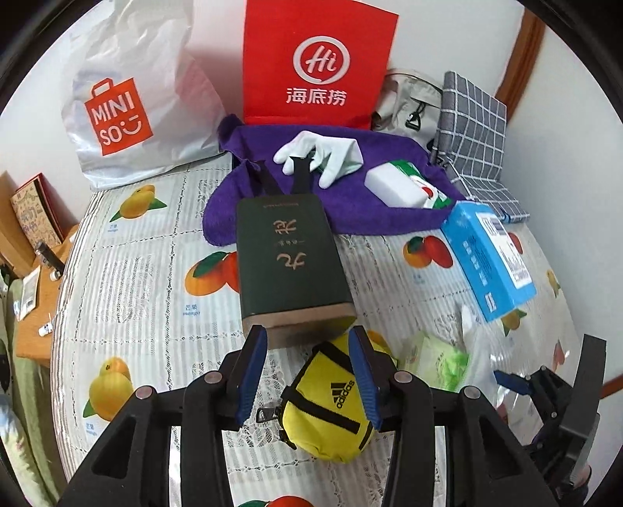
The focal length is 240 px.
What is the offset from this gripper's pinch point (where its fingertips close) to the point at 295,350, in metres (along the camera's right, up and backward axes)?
(-0.010, -0.033, -0.069)

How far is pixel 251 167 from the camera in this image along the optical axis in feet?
0.880

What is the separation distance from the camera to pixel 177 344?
0.185 meters

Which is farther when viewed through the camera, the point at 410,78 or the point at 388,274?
the point at 410,78

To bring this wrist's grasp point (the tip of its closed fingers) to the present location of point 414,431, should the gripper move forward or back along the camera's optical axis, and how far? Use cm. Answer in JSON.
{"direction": "back", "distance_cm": 7.9}

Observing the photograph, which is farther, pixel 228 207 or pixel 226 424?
pixel 228 207

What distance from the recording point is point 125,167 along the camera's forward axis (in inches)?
9.57

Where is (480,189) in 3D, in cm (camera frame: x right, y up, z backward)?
(36.0, 17.0, -38.2)

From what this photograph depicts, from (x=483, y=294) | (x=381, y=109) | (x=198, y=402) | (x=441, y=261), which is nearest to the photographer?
(x=198, y=402)

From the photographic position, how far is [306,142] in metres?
0.290

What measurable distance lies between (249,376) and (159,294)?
17.7 centimetres

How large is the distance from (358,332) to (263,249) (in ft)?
0.323

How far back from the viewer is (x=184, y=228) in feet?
0.815

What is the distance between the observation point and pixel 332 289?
165 millimetres

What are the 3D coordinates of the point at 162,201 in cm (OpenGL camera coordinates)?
(-19.1, 9.1, -26.4)

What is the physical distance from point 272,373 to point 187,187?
258 mm

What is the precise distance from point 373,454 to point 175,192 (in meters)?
0.372

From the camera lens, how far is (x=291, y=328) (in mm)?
153

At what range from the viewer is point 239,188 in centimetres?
24.9

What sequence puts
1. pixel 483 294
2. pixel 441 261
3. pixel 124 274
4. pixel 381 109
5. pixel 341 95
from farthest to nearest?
pixel 381 109, pixel 341 95, pixel 441 261, pixel 483 294, pixel 124 274

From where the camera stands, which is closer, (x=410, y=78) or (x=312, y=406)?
(x=312, y=406)

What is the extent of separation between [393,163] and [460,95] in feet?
0.660

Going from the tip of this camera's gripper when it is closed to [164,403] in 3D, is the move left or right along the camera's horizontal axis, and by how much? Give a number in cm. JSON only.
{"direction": "left", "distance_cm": 5.1}

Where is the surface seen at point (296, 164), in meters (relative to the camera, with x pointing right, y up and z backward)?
(-0.015, 0.141, -0.294)

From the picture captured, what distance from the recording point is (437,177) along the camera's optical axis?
33.8cm

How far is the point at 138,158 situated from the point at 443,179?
1.516ft

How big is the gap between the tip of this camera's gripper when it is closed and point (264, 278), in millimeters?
53
